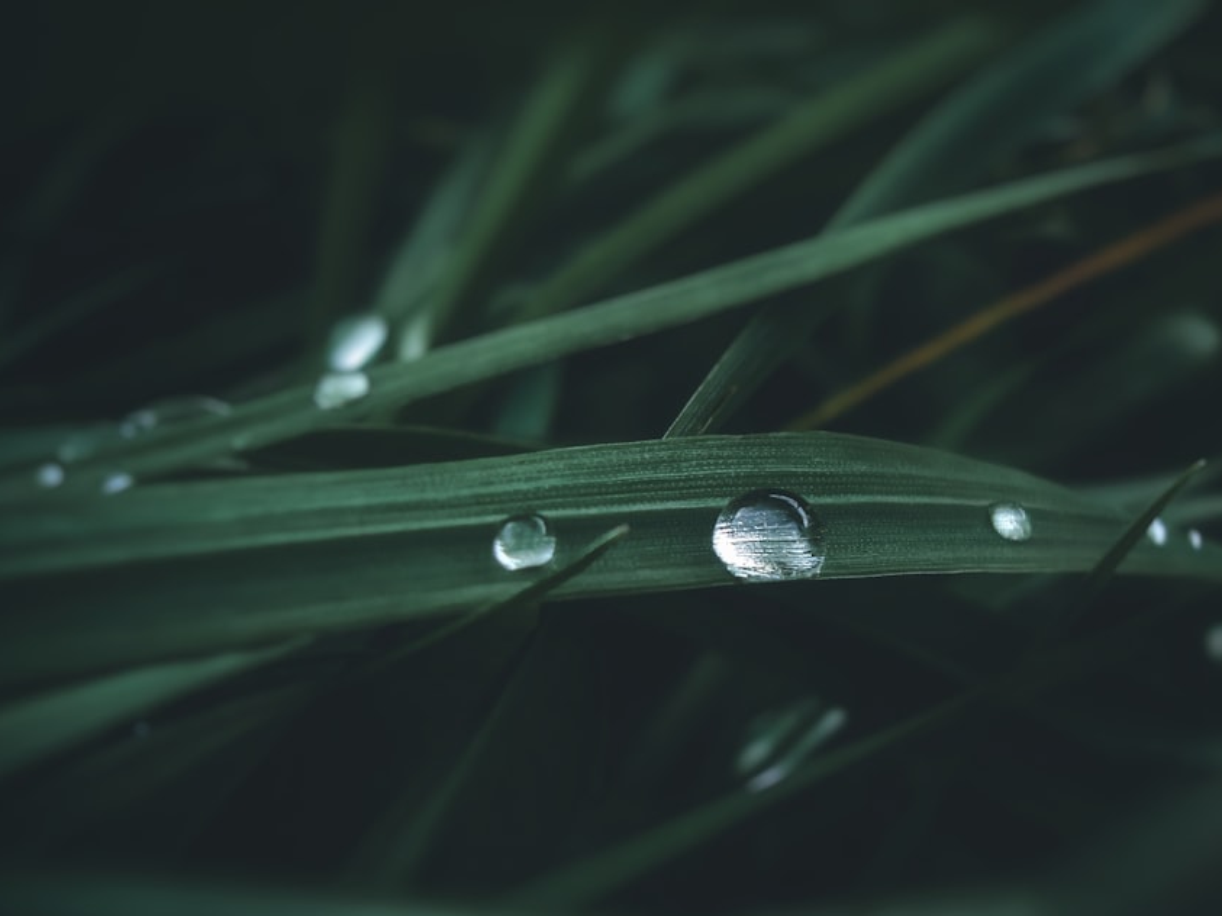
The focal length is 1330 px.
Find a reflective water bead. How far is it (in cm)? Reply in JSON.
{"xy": [769, 538], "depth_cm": 4.1}
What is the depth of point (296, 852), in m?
0.044
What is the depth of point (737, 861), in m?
0.049
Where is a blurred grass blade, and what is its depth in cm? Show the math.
Location: (764, 157)
Edge pixels: (529, 305), (986, 22)
Size in pixels = sqrt((986 - 529)^2 + (305 - 22)^2) = 538 px
Physical size: about 2.4 cm
Depth = focal length * physical size / size in pixels = 1330 * 2.4 / 538 = 5.9 cm
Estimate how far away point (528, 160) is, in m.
0.056
